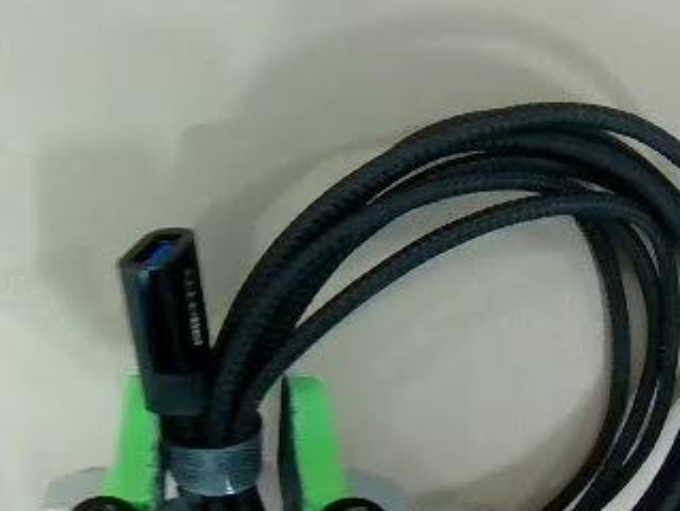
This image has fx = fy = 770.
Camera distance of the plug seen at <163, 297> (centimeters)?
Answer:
11.5 cm
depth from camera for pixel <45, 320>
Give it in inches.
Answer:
6.2 in
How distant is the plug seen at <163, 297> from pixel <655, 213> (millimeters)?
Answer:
101 mm
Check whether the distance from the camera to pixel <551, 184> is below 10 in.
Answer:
Yes
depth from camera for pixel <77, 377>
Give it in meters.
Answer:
0.164 m
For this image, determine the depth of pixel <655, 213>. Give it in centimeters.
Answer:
15.1 cm
